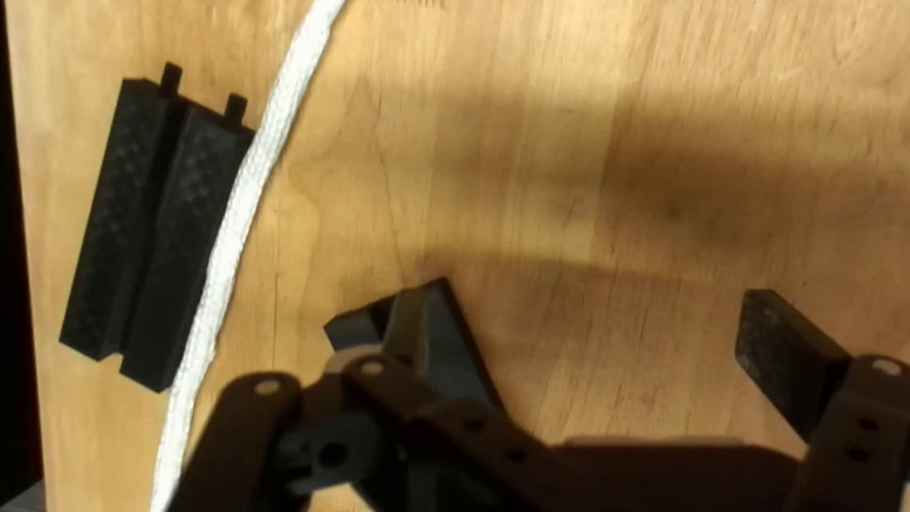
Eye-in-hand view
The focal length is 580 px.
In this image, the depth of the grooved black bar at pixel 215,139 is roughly 27.6 centimeters.
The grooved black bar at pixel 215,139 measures 3.0 centimeters across.
